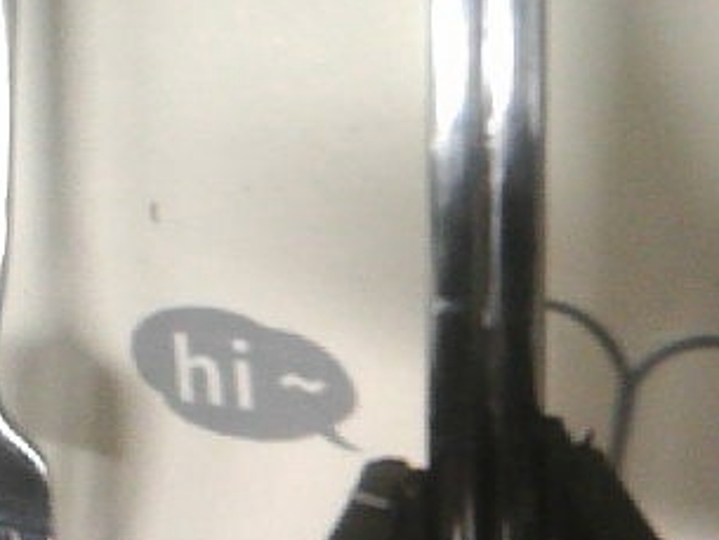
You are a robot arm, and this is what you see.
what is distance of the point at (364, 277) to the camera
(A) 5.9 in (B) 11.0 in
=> (A)
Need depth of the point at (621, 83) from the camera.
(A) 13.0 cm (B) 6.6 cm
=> (A)
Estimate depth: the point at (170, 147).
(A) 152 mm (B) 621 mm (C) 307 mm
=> (A)
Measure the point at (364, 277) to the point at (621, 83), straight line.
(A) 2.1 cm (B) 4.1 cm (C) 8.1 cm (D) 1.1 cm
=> (B)
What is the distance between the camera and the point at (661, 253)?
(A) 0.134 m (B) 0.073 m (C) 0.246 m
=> (A)
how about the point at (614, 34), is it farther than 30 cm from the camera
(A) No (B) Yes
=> (A)
